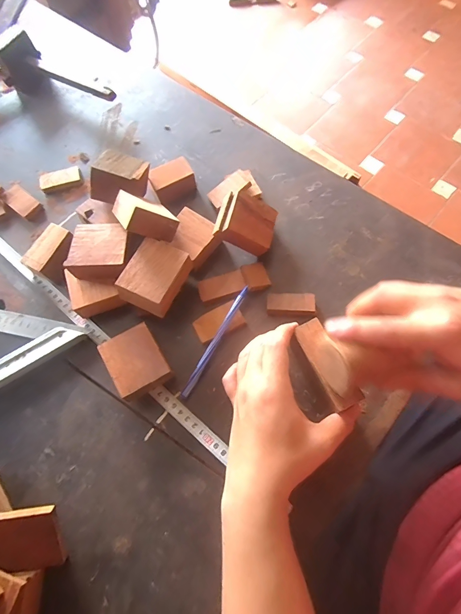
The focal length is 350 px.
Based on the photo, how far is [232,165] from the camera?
48.4cm

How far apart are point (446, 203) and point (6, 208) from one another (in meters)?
1.582

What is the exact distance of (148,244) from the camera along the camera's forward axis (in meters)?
0.377

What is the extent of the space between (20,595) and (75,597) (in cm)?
4.6

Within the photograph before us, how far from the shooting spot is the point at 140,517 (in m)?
0.332

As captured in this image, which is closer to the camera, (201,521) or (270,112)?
(201,521)

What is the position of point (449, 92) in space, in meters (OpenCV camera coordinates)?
(1.060, -1.043, 1.688)

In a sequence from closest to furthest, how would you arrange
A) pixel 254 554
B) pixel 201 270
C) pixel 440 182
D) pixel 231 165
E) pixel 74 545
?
1. pixel 254 554
2. pixel 74 545
3. pixel 201 270
4. pixel 231 165
5. pixel 440 182

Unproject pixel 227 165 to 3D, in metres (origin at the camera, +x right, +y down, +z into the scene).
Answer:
(-0.005, -0.198, 0.485)

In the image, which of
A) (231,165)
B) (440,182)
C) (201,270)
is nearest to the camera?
(201,270)

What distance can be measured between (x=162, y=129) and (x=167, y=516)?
1.630 feet

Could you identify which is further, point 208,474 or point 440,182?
point 440,182

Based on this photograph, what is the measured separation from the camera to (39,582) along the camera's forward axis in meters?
0.305

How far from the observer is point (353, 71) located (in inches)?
71.08

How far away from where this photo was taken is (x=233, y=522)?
276 millimetres

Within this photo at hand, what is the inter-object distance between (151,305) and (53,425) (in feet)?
0.536

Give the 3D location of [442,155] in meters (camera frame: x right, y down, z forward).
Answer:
(0.940, -0.673, 1.547)

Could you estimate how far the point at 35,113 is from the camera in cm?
55.2

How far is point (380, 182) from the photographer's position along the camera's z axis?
1.518m

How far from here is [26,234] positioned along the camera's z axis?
0.459m

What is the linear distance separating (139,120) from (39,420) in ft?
1.436

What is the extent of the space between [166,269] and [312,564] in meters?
0.419
